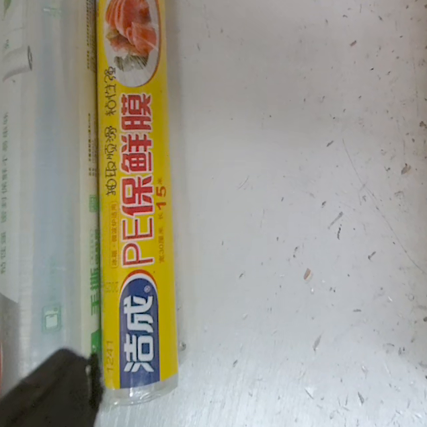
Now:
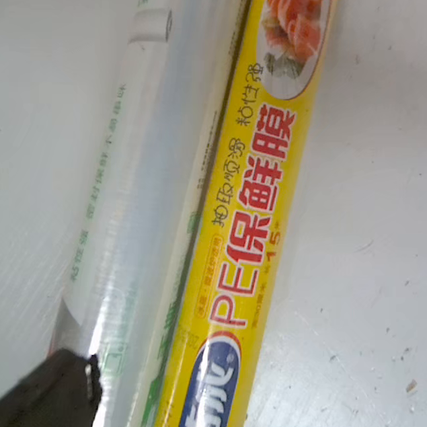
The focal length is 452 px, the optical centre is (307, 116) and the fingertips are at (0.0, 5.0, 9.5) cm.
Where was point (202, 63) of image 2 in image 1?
[66, 79]
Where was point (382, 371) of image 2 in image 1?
[282, 271]
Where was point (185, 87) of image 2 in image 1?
[57, 100]
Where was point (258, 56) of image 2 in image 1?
[109, 61]
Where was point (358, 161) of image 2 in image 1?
[220, 121]
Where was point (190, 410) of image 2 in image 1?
[125, 338]
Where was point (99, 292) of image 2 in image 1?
[26, 271]
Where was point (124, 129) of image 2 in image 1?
[14, 145]
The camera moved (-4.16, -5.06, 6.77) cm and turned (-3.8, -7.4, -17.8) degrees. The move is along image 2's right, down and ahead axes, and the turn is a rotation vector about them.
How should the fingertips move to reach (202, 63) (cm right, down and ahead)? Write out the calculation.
In image 1: (66, 79)
Lens distortion: small
Without the rotation = (66, 79) rotated by (3.8, 7.4, 17.8) degrees = (159, -8)
Disparity in y = -8 - 63 = -71 px
Pixels from centre = -8 - 116 = -124 px
Depth = (focal length * move down - pixels from centre * move ahead) / disparity = (452 * (-5.06) - (-124) * 6.77) / (-71) = (-2287.12 - (-839.48)) / (-71) = -1447.64 / (-71) = 20.4 cm
Right of the camera = (x - centre x) * depth / focal length = (202 - 307) * 20.4 / 452 = -4.7 cm
Down from the camera = (y - centre y) * depth / focal length = (63 - 116) * 20.4 / 452 = -2.4 cm
Offset = (right, down, depth) - fingertips = (-4.7, -2.4, 20.4) - (0.0, 5.0, 9.5) = (-4.7, -7.4, 10.9) cm
Between the fingers? no
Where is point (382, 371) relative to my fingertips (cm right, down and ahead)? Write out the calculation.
In image 1: (282, 271)
Lens distortion: small
Without the rotation = (282, 271) rotated by (3.8, 7.4, 17.8) degrees = (299, 232)
Disparity in y = 232 - 371 = -139 px
Pixels from centre = 232 - 116 = 116 px
Depth = (focal length * move down - pixels from centre * move ahead) / disparity = (452 * (-5.06) - 116 * 6.77) / (-139) = (-2287.12 - 785.32) / (-139) = -3072.44 / (-139) = 22.1 cm
Right of the camera ~ 3.7 cm
Down from the camera ~ 11.6 cm
Offset = (right, down, depth) - fingertips = (3.7, 11.6, 22.1) - (0.0, 5.0, 9.5) = (3.7, 6.6, 12.6) cm
Between the fingers? no
